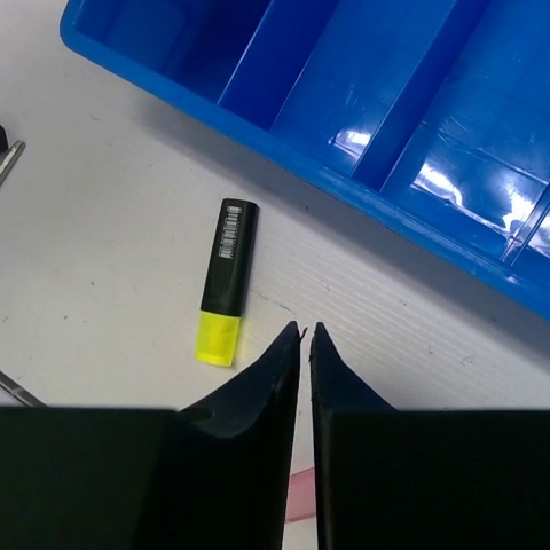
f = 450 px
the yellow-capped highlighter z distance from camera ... 0.28 m
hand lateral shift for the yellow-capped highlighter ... 0.06 m to the left
